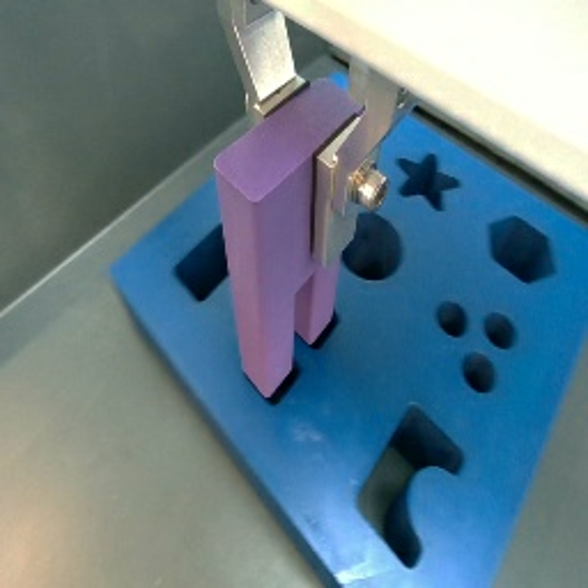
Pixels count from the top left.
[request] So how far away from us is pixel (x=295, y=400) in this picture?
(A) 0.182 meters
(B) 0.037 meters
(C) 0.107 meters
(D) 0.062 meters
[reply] A
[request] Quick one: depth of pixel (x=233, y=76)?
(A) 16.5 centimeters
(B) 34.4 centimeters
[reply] B
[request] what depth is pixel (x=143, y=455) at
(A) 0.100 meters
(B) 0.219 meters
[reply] B
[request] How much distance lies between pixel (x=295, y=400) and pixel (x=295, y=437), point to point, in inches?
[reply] 0.6 inches.
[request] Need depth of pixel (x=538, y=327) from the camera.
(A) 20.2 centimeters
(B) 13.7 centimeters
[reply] A
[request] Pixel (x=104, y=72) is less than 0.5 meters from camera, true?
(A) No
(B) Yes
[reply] B
